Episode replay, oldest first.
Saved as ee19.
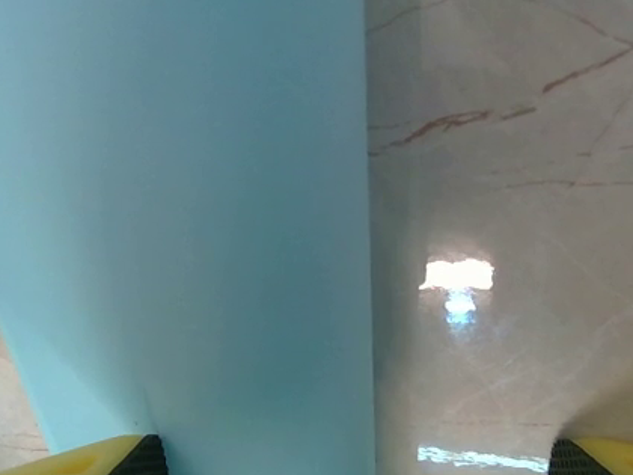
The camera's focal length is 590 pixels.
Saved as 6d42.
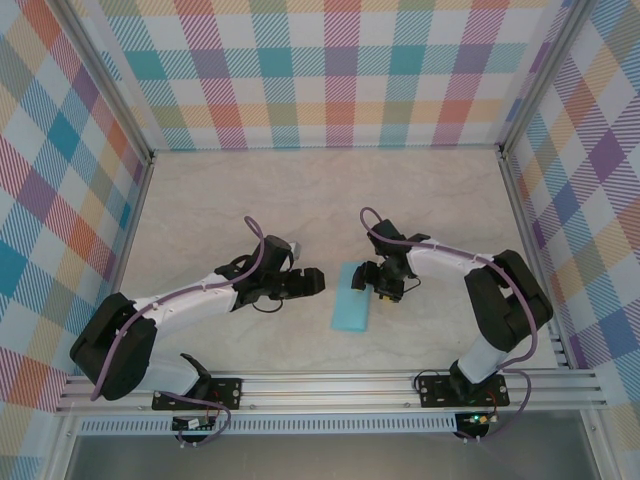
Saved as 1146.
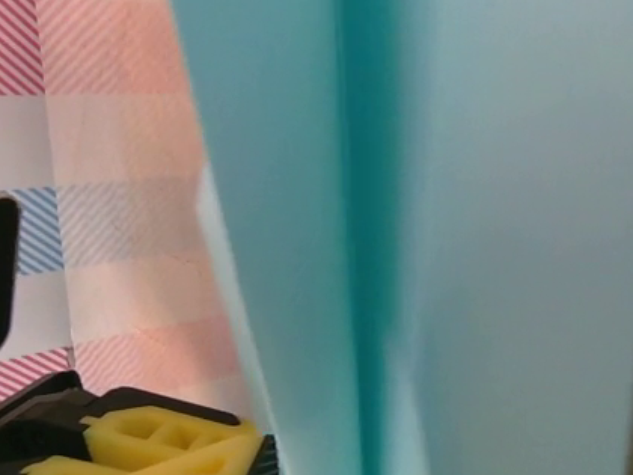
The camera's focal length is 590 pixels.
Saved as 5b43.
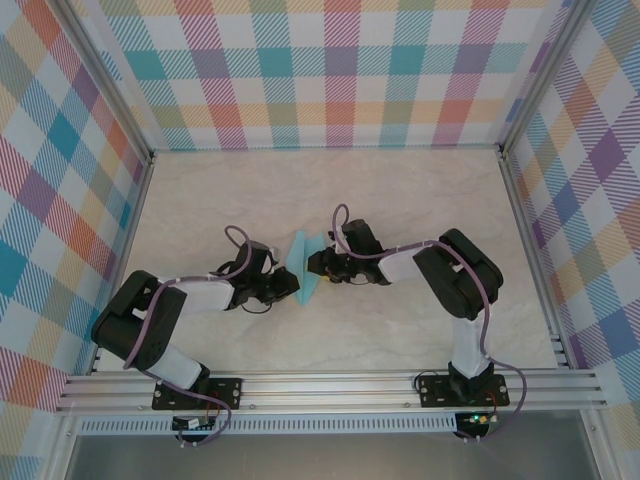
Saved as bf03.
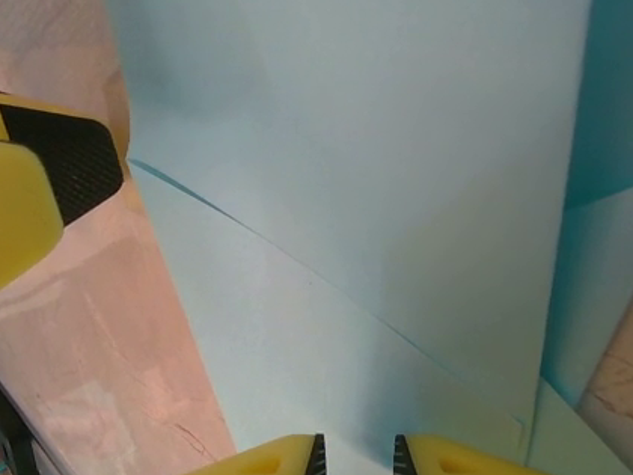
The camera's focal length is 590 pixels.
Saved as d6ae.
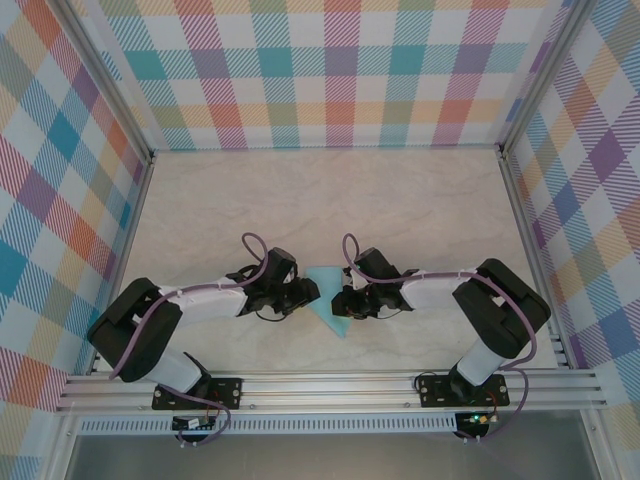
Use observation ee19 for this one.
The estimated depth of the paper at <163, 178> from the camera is 9.1 centimeters.
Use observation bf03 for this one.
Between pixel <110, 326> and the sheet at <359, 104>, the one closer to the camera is the sheet at <359, 104>.
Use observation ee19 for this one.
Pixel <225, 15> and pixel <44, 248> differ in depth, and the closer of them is pixel <225, 15>.
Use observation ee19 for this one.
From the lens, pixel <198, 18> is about 7.7 centimeters away.
